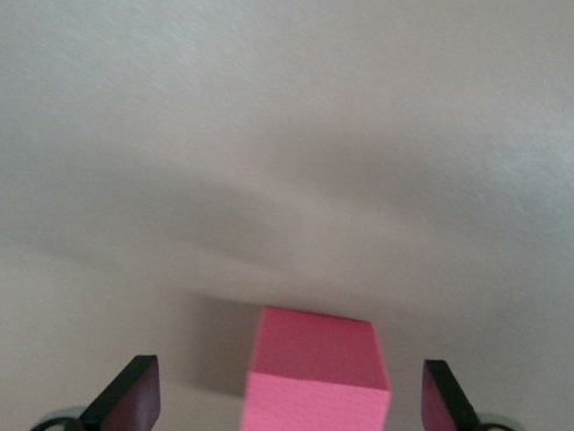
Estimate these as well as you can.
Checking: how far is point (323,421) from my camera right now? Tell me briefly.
Point (323,421) lies at roughly 191 mm from the camera.
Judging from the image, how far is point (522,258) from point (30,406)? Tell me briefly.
Taking depth into account, point (522,258) and point (30,406) are 286 mm apart.
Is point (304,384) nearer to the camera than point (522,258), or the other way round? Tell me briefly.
Between point (522,258) and point (304,384), the one closer to the camera is point (304,384).
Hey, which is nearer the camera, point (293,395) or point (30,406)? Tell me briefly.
Of point (293,395) and point (30,406), the one in front from the camera's view is point (293,395).
